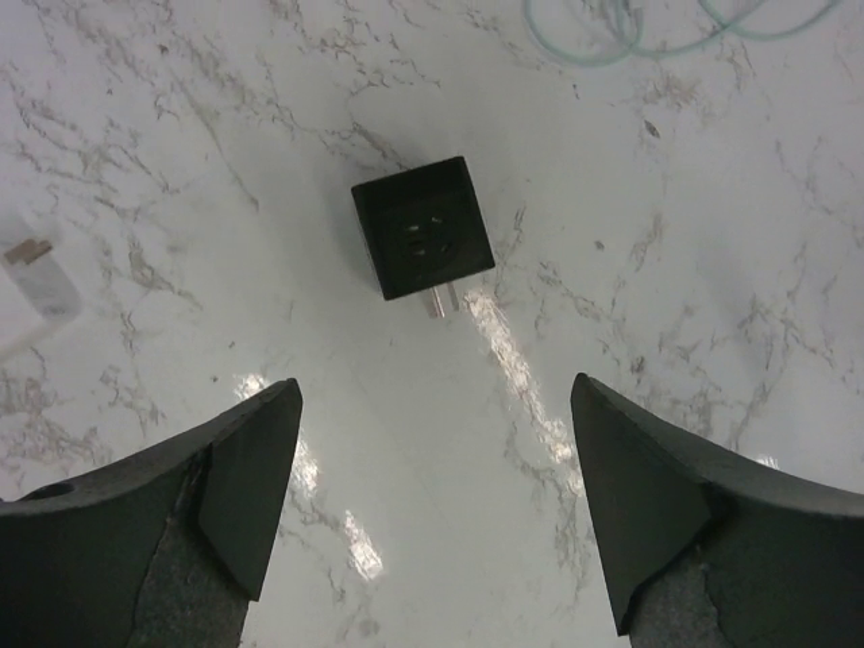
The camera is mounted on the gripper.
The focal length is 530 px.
the black cube plug at x=424, y=230 distance (gripper tips) (centimeters): 13
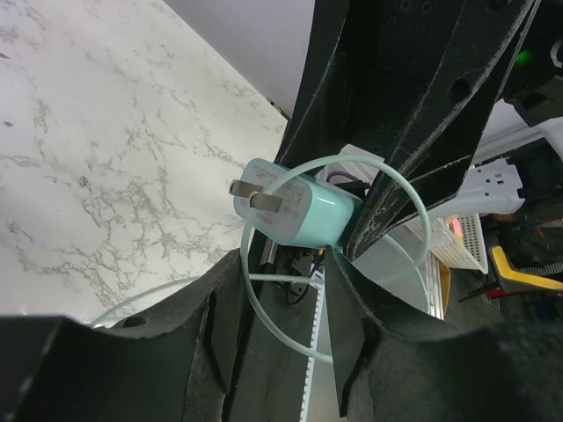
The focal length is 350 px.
the metal prong at x=260, y=201 distance (gripper tips) (centimeters): 3
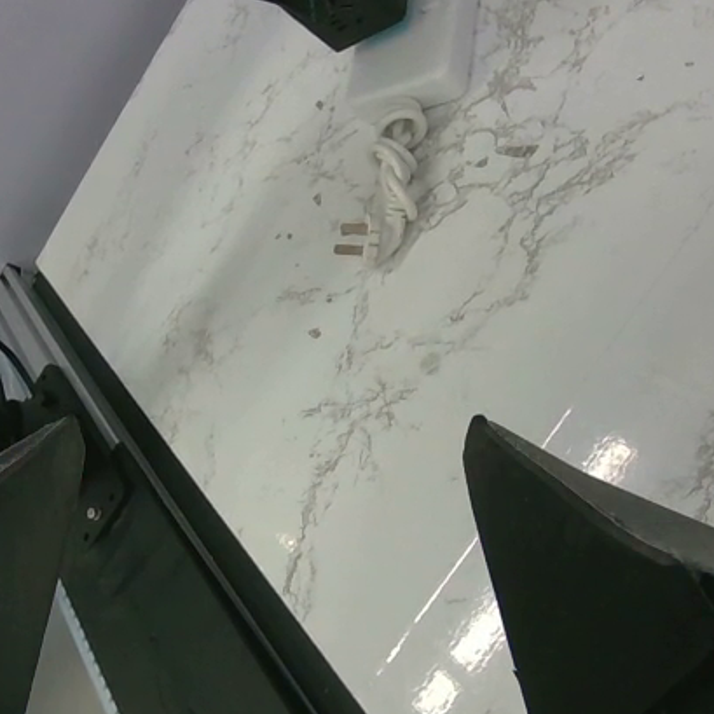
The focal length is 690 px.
the white power strip at x=409, y=70 distance (gripper tips) (centimeters): 35
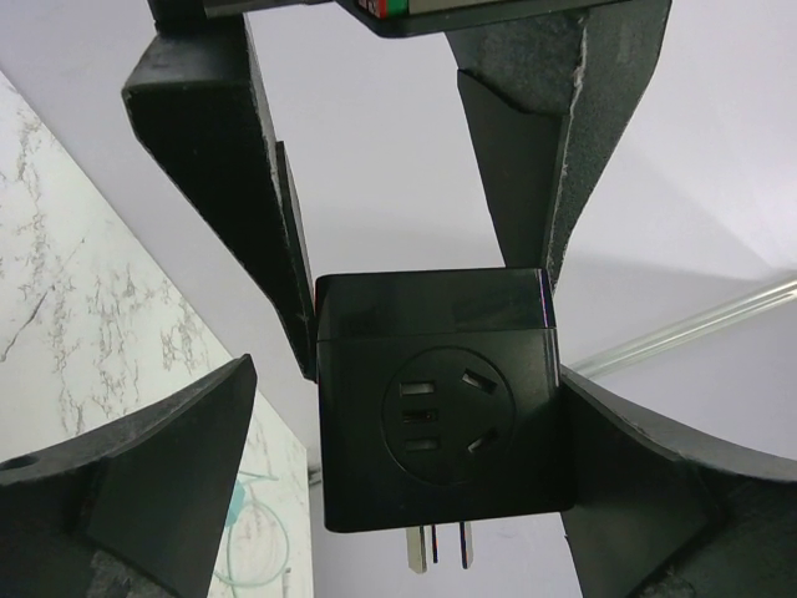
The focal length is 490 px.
the black plug cube at x=443, y=422 distance (gripper tips) (centimeters): 4
